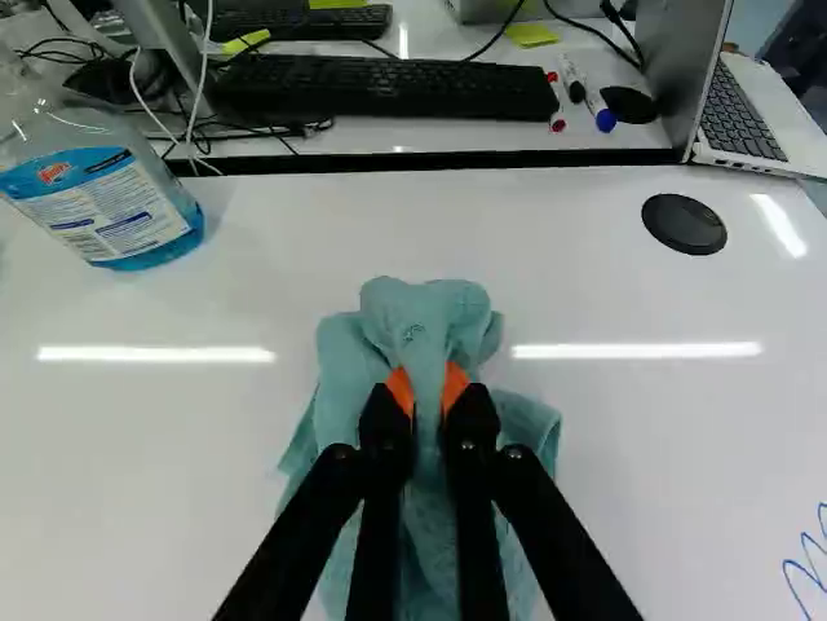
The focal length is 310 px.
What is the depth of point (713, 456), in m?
0.227
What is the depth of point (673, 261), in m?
0.310
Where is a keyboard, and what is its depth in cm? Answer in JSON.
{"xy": [388, 88], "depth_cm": 38.2}
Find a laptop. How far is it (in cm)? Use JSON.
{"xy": [735, 110], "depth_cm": 40.6}
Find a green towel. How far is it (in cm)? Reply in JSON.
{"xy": [425, 322], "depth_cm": 15.1}
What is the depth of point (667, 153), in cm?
38.1
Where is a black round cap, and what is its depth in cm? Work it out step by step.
Pixel: (684, 224)
Endpoints: (643, 208), (727, 241)
Span in pixels = √((727 - 643)² + (241 - 208)²) = 90 px
Actual span ≈ 9.2 cm
Distance from the camera = focal length · actual span / span in pixels = 310 · 9.2 / 90 = 31.7 cm
